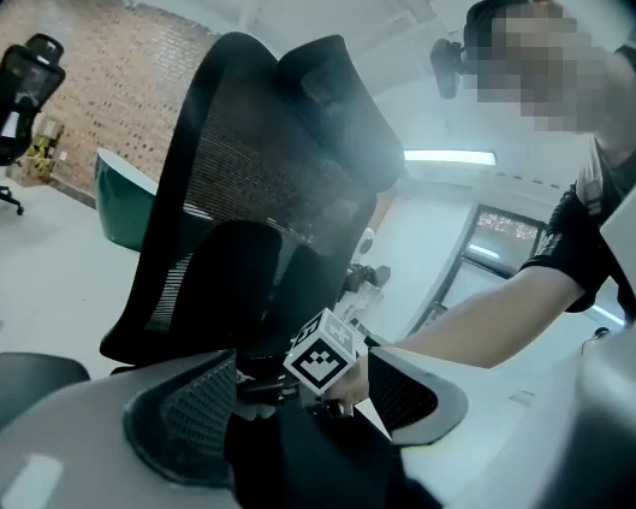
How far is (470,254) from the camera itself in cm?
220.3

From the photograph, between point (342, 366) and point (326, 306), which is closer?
point (342, 366)

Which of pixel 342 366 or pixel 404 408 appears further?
pixel 342 366

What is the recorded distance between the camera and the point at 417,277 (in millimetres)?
2415

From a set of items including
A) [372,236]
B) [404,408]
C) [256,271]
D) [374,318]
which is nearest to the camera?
[404,408]

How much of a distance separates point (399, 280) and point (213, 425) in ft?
9.297

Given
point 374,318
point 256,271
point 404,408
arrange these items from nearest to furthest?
point 404,408 → point 256,271 → point 374,318

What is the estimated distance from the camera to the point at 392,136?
1.253ft

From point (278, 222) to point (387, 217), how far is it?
322.1 cm

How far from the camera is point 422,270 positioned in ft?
7.887

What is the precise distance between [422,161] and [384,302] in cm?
225.1

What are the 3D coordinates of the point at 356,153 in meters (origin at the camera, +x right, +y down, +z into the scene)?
(0.084, -0.218, 0.365)

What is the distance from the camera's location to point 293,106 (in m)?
0.259

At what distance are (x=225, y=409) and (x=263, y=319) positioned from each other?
0.283m

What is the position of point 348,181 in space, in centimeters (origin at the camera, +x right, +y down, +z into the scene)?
(7.1, -17.0, 40.7)

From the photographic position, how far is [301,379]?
0.647 ft

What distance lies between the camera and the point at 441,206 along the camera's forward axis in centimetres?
251.0

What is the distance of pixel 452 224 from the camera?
2304mm

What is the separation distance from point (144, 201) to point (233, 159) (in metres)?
1.540

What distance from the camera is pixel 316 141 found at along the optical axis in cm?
31.7

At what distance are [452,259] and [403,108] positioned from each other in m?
2.065

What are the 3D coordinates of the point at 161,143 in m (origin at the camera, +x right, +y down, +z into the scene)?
(-1.626, -1.216, 1.383)

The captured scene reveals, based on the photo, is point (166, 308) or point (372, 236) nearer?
point (166, 308)
